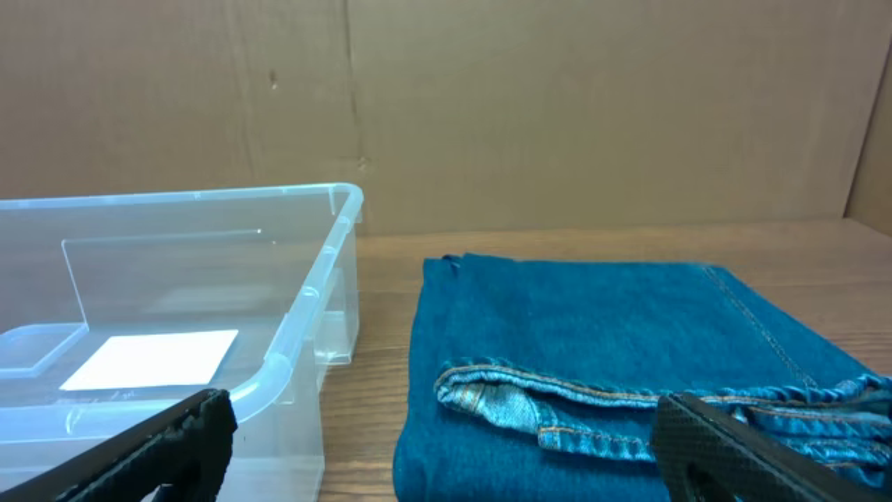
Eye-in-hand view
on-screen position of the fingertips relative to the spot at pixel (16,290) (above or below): below
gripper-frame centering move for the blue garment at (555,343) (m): 0.082 right and 0.129 down
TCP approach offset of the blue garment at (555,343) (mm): 202
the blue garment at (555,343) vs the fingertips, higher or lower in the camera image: higher
